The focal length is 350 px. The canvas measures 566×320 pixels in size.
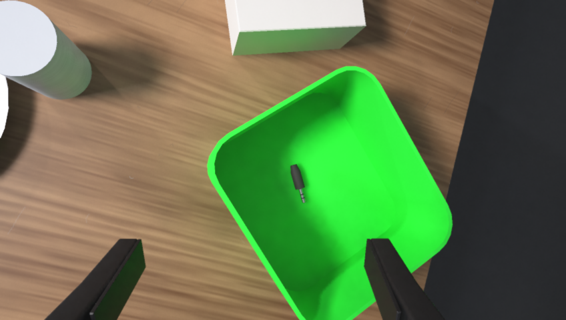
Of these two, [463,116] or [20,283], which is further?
[463,116]

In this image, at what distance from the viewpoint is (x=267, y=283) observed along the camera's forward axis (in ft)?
1.07

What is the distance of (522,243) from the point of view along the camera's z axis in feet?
4.63

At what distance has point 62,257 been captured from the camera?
0.942 feet

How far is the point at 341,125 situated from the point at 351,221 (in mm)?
95

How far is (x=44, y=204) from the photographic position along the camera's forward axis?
0.936ft

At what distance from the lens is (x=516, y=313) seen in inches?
54.98

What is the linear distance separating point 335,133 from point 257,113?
0.255ft

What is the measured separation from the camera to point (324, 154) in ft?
1.11

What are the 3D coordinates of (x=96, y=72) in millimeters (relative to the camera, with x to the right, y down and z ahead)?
(-158, -74, 297)

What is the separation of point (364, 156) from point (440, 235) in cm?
10.3

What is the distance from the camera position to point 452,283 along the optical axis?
1.33m

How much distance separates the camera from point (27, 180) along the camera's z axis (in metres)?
0.28

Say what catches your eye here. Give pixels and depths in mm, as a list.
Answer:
- plug [298, 181]: 322 mm
- cylinder [40, 53]: 222 mm
- bin [340, 191]: 341 mm

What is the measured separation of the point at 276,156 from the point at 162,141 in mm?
103

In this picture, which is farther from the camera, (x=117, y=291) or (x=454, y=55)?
(x=454, y=55)

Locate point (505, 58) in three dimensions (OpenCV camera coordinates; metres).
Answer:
(0.901, -0.412, 1.420)

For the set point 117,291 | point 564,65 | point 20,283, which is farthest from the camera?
point 564,65
